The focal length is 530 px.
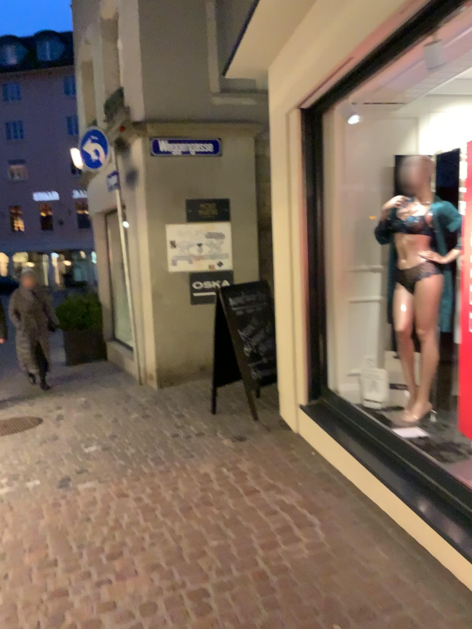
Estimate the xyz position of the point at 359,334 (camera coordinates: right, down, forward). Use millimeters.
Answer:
(949, 204, 4023)

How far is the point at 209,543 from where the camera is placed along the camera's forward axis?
263cm

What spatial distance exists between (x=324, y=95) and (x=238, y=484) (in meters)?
2.58

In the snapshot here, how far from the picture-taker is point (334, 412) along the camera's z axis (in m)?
3.75

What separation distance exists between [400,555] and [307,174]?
8.77 ft

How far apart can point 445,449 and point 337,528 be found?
1.12m

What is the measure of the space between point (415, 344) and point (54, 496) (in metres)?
2.59

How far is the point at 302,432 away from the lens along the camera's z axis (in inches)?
155

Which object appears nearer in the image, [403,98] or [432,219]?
[432,219]

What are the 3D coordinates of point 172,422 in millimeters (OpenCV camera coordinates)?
(-588, 1077, 4918)

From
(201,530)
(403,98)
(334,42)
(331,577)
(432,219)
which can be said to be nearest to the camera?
(331,577)

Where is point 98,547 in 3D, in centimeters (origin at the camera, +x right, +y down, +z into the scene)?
(-70, 123, 269)

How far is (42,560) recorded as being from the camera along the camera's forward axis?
8.69ft

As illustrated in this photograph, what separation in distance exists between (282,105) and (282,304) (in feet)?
5.14

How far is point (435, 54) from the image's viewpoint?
9.20 feet

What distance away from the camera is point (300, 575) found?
7.47 ft

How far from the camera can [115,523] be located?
9.69 feet

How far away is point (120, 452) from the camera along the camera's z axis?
13.8 feet

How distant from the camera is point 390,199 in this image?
358 centimetres

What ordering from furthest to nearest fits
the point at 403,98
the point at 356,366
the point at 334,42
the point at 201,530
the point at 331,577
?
the point at 356,366 > the point at 403,98 > the point at 334,42 > the point at 201,530 > the point at 331,577

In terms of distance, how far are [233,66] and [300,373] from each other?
8.28 feet

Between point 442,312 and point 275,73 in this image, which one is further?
point 275,73

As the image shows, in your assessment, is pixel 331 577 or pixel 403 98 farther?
pixel 403 98
